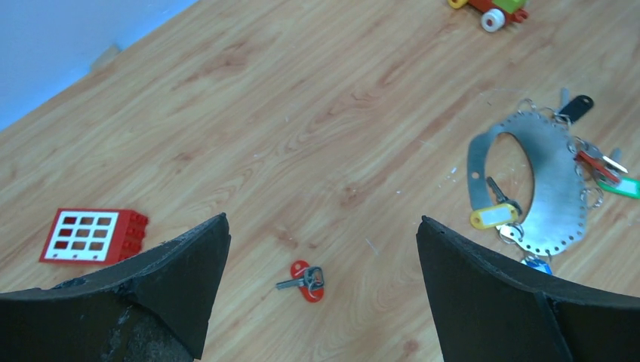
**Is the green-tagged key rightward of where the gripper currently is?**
yes

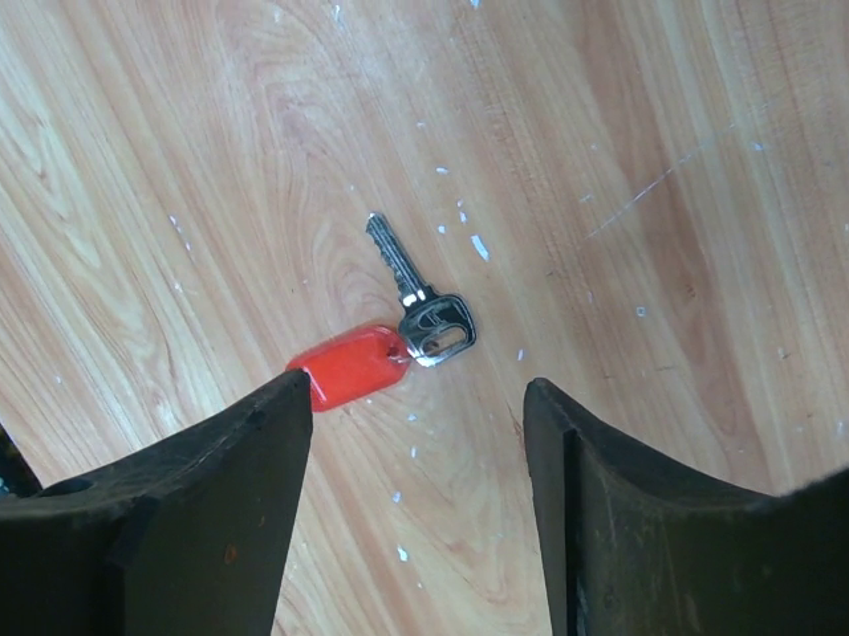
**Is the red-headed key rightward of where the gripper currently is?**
no

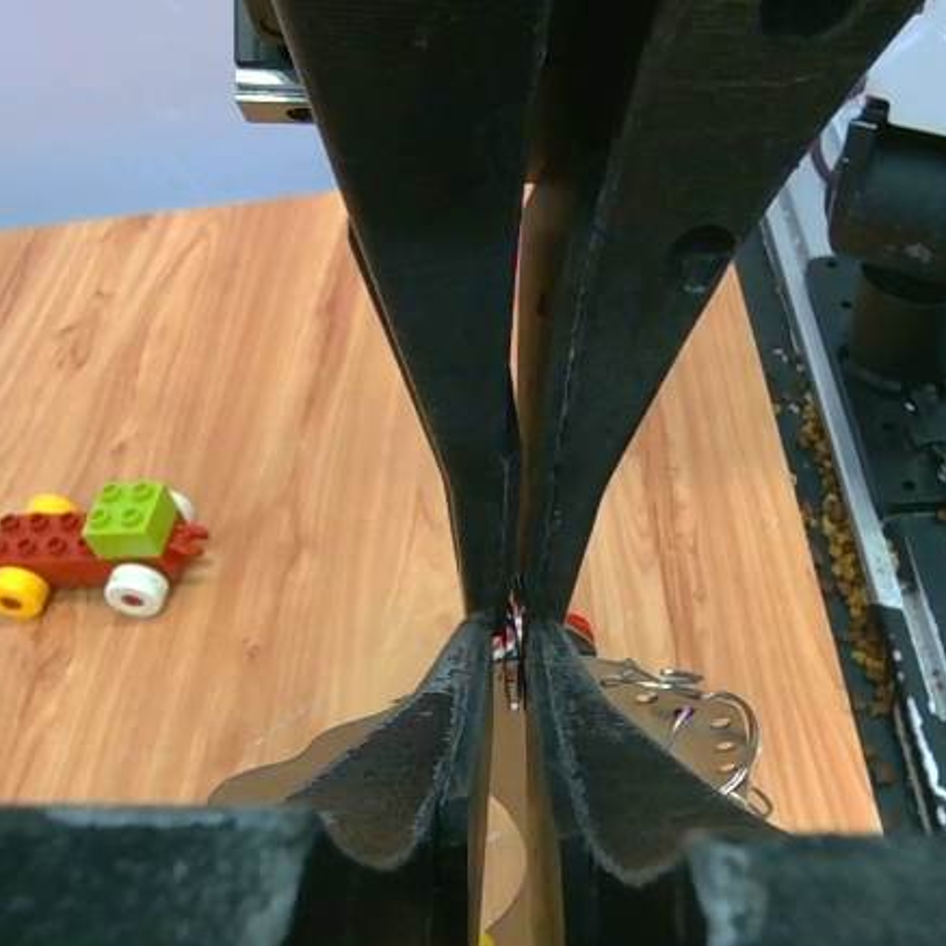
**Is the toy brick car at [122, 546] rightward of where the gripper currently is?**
no

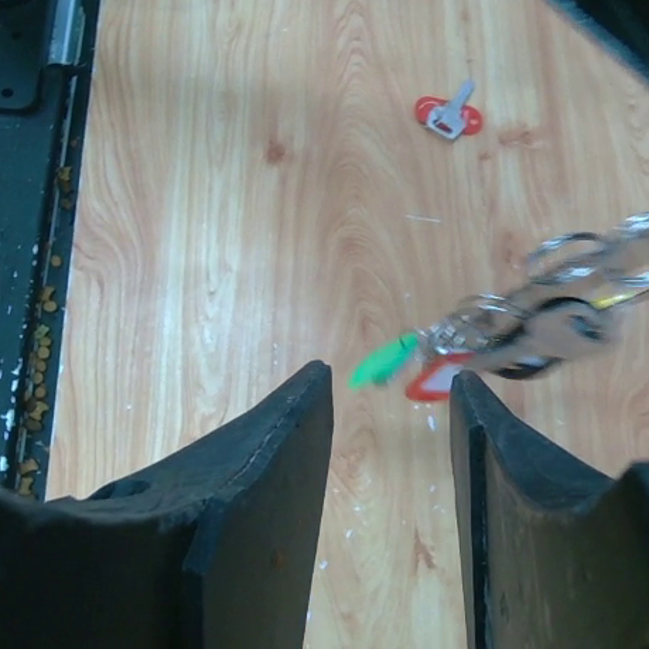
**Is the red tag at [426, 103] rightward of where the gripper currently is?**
yes

